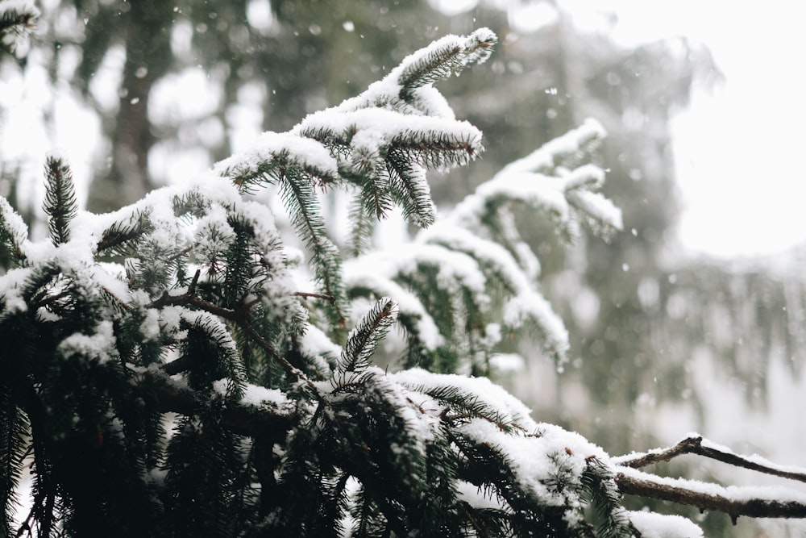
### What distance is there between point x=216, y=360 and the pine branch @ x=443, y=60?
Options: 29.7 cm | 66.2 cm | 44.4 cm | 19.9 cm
29.7 cm

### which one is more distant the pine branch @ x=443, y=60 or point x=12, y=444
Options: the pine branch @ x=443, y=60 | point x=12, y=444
the pine branch @ x=443, y=60

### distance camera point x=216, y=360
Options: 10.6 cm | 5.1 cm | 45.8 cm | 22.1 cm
45.8 cm

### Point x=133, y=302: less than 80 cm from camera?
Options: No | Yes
Yes

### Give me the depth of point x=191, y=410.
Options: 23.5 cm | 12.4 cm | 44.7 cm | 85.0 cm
44.7 cm

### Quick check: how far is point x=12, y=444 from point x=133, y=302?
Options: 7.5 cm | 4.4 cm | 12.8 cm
12.8 cm

